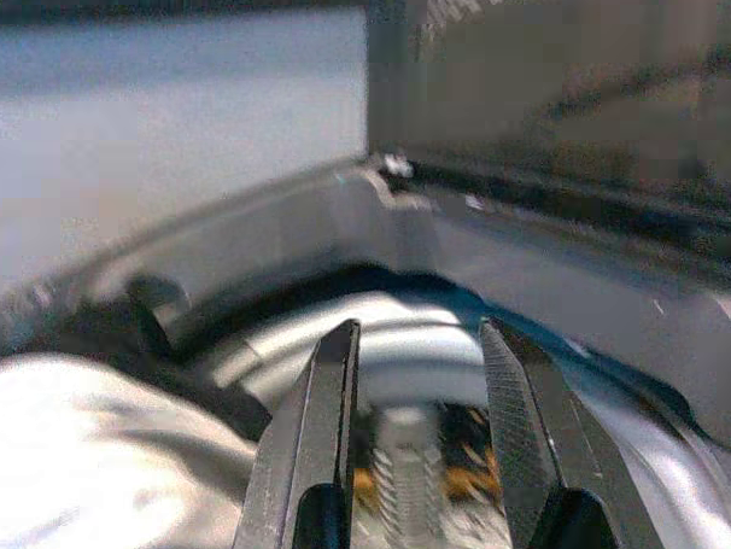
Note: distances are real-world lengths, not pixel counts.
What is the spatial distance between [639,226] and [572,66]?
0.350 ft

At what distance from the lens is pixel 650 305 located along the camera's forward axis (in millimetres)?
264

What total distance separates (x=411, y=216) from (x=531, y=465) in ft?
1.16

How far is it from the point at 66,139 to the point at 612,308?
1.619 ft

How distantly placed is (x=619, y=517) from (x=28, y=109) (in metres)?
0.54

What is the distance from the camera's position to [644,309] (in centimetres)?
26.8

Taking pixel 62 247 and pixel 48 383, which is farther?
pixel 62 247

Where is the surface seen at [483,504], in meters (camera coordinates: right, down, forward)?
(0.141, 0.275, 0.577)

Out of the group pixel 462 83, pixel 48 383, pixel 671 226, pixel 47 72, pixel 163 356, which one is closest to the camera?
pixel 48 383

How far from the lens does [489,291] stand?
378 mm

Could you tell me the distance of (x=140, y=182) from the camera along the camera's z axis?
20.17 inches

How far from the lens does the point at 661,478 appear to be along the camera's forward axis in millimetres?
307

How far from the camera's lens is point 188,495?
6.73 inches

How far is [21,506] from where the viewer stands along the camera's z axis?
148 mm

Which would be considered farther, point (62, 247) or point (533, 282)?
point (62, 247)

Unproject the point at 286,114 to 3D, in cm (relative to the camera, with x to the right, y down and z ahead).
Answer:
(-9.4, -19.1, 57.4)

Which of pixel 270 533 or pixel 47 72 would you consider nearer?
pixel 270 533

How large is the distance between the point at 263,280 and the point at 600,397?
289 millimetres

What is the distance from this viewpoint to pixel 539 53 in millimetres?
309

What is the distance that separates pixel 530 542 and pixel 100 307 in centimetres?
26.9

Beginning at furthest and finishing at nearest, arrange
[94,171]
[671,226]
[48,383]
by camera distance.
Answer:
[94,171]
[671,226]
[48,383]

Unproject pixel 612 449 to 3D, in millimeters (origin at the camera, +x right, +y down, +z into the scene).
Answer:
(37, 26, 72)

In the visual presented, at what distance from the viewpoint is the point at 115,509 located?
0.497 ft
